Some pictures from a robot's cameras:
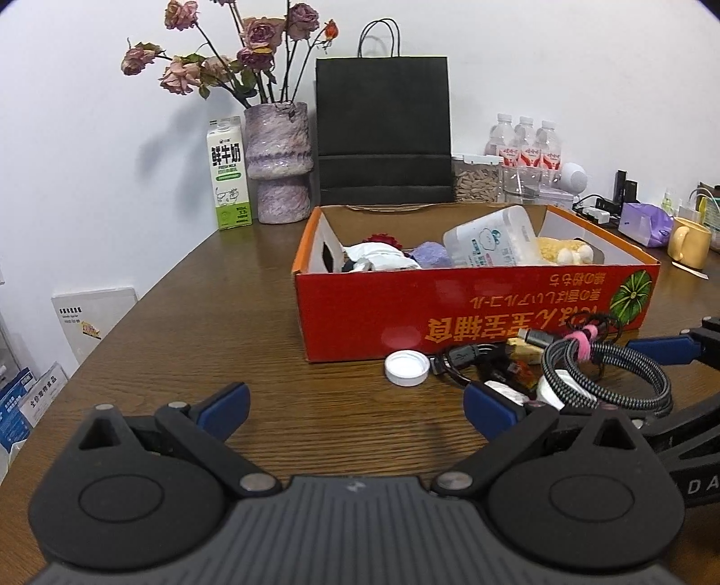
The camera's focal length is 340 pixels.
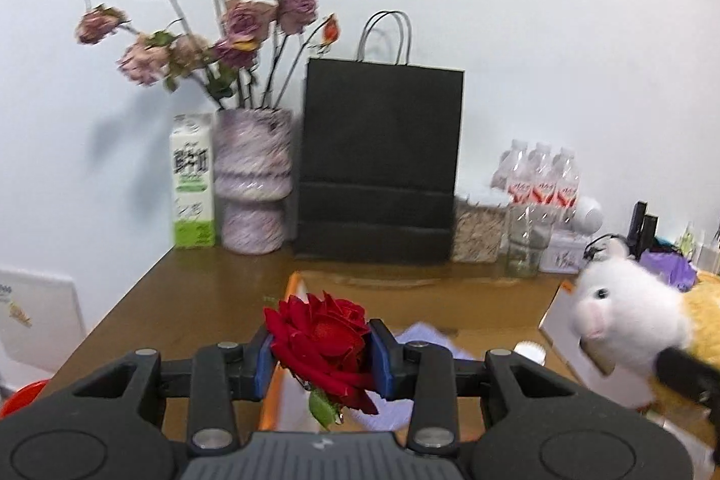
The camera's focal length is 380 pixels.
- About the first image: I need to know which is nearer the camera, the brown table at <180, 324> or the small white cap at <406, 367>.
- the small white cap
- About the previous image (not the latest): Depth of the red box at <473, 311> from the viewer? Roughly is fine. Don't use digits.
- twenty-three centimetres
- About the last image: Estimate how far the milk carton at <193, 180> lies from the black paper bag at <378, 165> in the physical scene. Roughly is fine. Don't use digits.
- thirty-one centimetres
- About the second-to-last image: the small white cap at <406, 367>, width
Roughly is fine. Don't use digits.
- three centimetres
